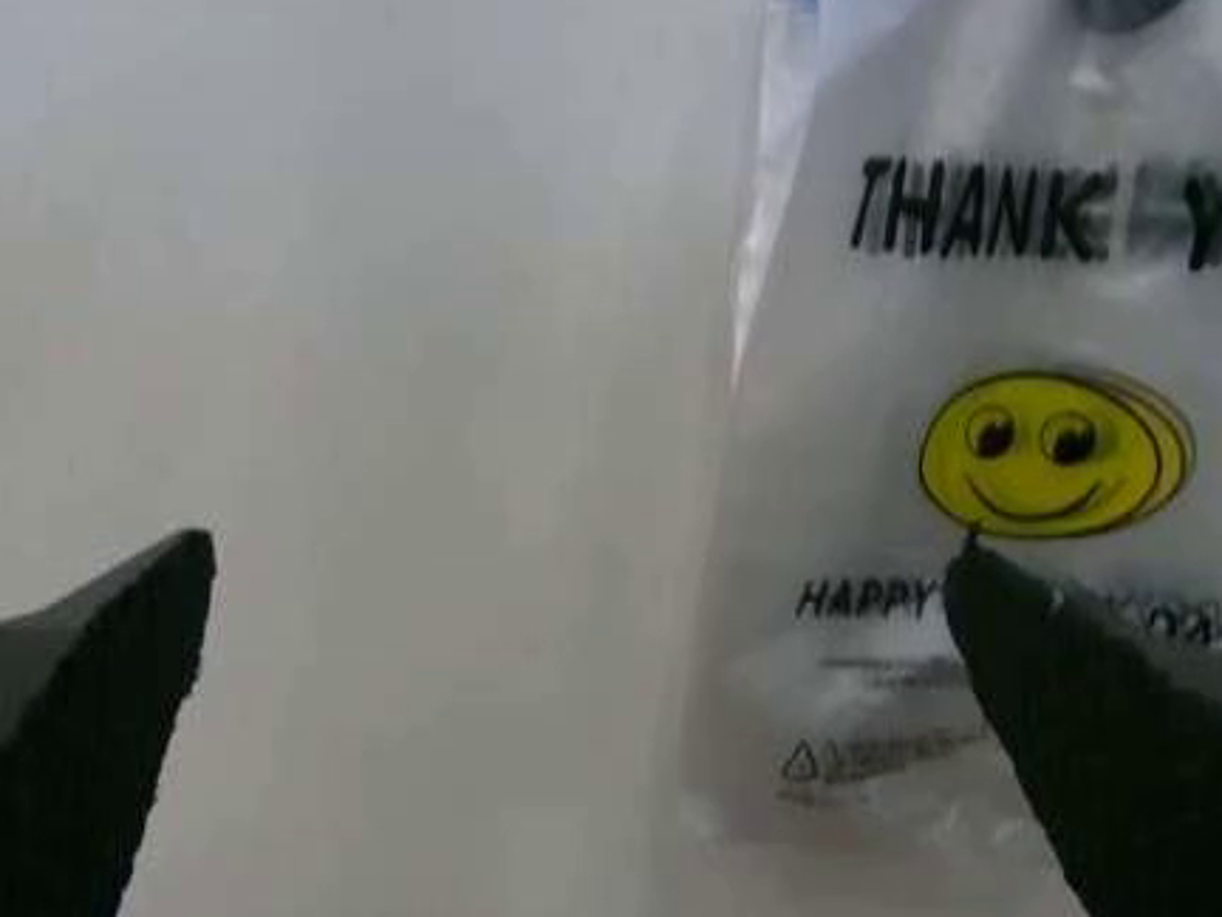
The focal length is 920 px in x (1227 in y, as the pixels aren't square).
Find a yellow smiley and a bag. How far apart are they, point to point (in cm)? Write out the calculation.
Yellow smiley: at (1036, 457), depth: about 43.3 cm
Bag: at (1048, 315), depth: about 42.1 cm
Difference in the image plane: about 4.8 cm
Depth difference = 43.3 - 42.1 = 1.2 cm
Distance = sqrt(difference in the image plane^2 + depth difference^2) = sqrt(4.8^2 + 1.2^2) = 4.9 cm
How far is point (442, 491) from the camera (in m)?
0.470
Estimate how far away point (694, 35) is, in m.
0.402
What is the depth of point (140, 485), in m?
0.467
